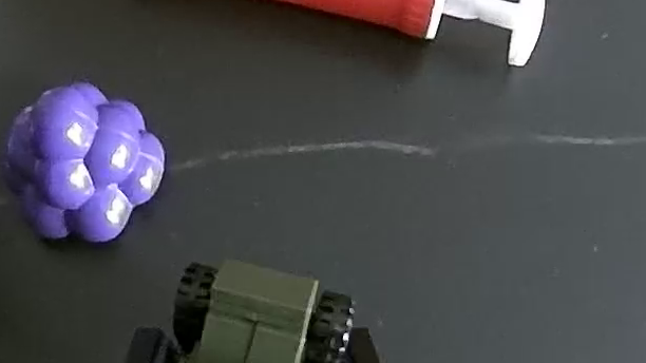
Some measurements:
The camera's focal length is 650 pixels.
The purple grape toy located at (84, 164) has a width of 38 mm.
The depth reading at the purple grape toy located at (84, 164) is 144 mm.
